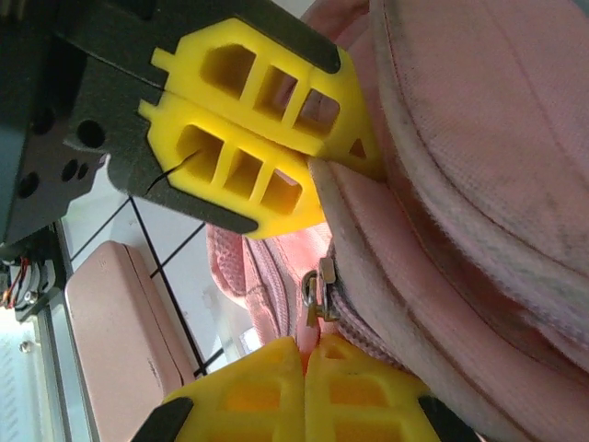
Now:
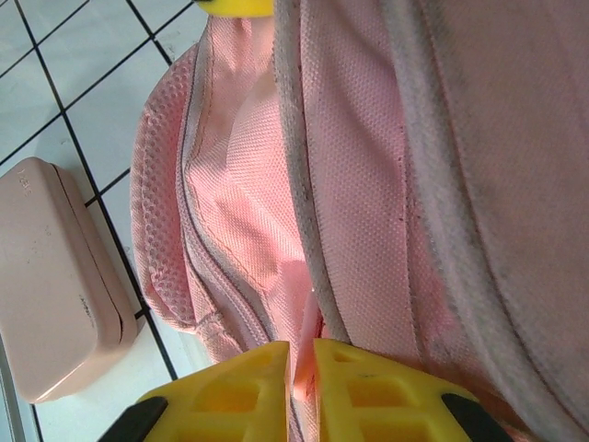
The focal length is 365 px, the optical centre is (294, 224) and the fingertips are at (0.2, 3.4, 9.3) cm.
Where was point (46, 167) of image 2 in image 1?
[119, 247]
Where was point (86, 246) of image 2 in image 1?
[152, 315]
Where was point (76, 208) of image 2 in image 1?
[143, 281]
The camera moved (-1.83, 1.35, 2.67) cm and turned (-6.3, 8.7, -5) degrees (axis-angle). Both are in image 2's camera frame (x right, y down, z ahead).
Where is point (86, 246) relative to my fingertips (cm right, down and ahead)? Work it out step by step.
Match in image 1: (152, 315)
Lens distortion: small
Without the rotation = (152, 315) rotated by (6.3, -8.7, 5) degrees = (81, 263)
Disparity in y = 263 - 246 = 17 px
Pixels from centre = 263 - 224 = 39 px
Depth = (focal length * move down - pixels from centre * move ahead) / disparity = (365 * 1.35 - 39 * 2.67) / 17 = (492.75 - 104.13) / 17 = 388.62 / 17 = 22.9 cm
Right of the camera = (x - centre x) * depth / focal length = (86 - 294) * 22.9 / 365 = -13.0 cm
Down from the camera = (y - centre y) * depth / focal length = (246 - 224) * 22.9 / 365 = 1.4 cm
From the fingertips = (right, down, depth) - fingertips = (-13.0, 1.4, 22.9) - (0.2, 3.4, 9.3) = (-13.2, -2.0, 13.6) cm
Between the fingers? no
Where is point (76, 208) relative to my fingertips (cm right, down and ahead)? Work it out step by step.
Match in image 1: (143, 281)
Lens distortion: small
Without the rotation = (143, 281) rotated by (6.3, -8.7, 5) degrees = (72, 227)
Disparity in y = 227 - 208 = 19 px
Pixels from centre = 227 - 224 = 3 px
Depth = (focal length * move down - pixels from centre * move ahead) / disparity = (365 * 1.35 - 3 * 2.67) / 19 = (492.75 - 8.01) / 19 = 484.74 / 19 = 25.5 cm
Right of the camera ~ -15.4 cm
Down from the camera ~ -1.2 cm
From the fingertips = (right, down, depth) - fingertips = (-15.4, -1.2, 25.5) - (0.2, 3.4, 9.3) = (-15.6, -4.6, 16.2) cm
Between the fingers? no
